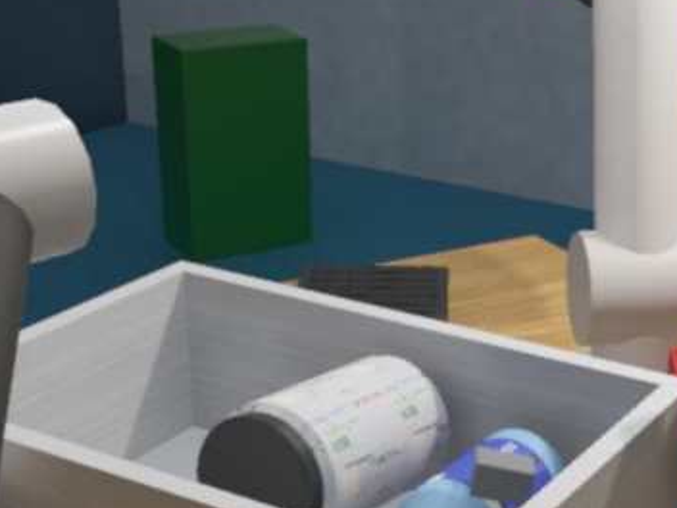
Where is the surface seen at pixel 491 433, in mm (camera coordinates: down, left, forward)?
(111, -94, 937)

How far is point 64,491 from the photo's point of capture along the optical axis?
2.613 ft

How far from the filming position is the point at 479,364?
927mm

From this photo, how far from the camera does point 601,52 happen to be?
3.385 feet

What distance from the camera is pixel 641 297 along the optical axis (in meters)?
1.024

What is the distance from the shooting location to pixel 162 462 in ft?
3.395

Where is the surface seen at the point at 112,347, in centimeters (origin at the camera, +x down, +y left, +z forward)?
(6.1, 14.5, 100.2)

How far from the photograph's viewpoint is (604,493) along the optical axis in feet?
2.545

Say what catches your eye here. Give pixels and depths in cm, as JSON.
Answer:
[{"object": "block", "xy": [502, 476], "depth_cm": 80.2}]

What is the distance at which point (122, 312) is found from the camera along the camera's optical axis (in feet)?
3.292

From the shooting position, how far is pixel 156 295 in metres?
1.029
